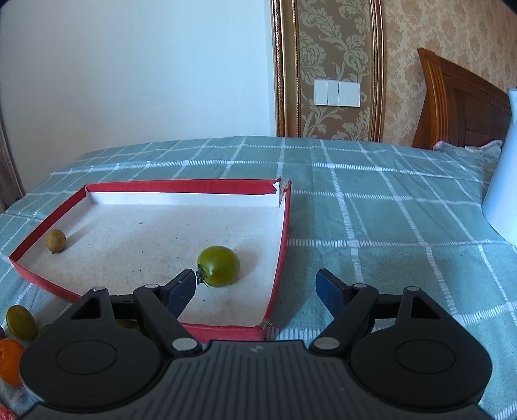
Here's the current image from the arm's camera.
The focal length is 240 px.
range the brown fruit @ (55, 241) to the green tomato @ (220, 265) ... 22.7 centimetres
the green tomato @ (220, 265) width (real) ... 3.5 centimetres
